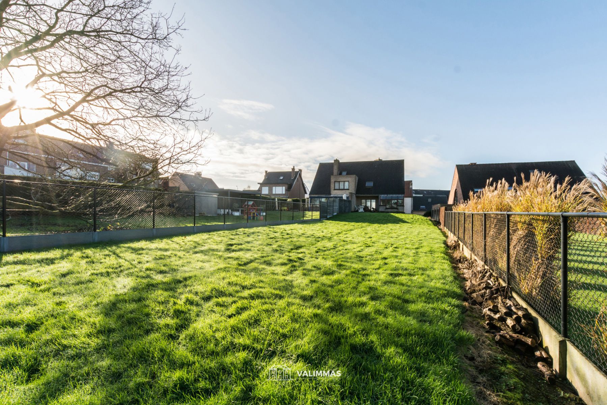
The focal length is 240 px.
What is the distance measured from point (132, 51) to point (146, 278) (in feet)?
20.5

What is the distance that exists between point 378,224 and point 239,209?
30.7ft

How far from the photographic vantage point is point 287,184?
43781 millimetres

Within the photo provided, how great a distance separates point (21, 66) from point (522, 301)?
1087cm

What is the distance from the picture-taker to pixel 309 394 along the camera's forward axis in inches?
70.1

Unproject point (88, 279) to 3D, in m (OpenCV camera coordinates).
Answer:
(-3.44, 1.24, 3.89)

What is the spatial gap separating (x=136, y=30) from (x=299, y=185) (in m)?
41.0

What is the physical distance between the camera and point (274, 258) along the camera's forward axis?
19.6 ft

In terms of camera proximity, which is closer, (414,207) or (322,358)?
(322,358)

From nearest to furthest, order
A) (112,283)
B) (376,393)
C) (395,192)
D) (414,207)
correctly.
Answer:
(376,393) → (112,283) → (395,192) → (414,207)

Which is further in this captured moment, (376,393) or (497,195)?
(497,195)

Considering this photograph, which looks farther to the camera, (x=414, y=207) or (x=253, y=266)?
(x=414, y=207)

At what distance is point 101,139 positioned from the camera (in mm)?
6934

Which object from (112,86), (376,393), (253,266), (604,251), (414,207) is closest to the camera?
(376,393)

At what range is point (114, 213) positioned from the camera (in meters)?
7.77

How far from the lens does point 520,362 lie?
7.91 ft

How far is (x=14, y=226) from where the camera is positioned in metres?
6.43

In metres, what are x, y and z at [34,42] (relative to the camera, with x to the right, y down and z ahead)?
(-5.93, -3.52, 5.36)

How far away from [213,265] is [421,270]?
4393 mm

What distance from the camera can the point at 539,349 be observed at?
8.31 feet

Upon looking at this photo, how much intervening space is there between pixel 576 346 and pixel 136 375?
12.2 feet

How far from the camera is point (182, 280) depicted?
13.2 feet

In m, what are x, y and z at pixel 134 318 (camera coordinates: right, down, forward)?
(-1.90, 1.30, 2.74)
